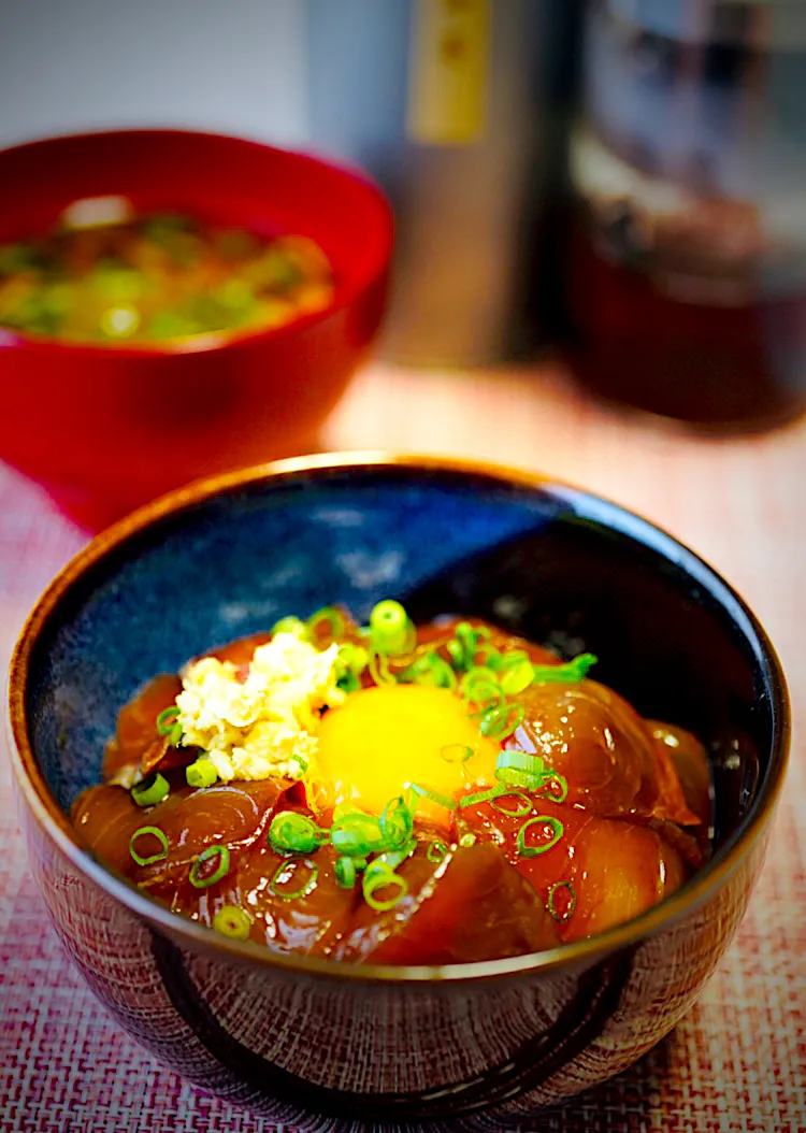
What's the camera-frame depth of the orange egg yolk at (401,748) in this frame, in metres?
0.343 metres.

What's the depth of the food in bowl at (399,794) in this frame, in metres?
0.337 metres.

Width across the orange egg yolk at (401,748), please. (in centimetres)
3.3 centimetres.

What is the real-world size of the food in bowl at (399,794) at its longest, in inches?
4.5 inches.

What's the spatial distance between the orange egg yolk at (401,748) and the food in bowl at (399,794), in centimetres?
1.0 centimetres.

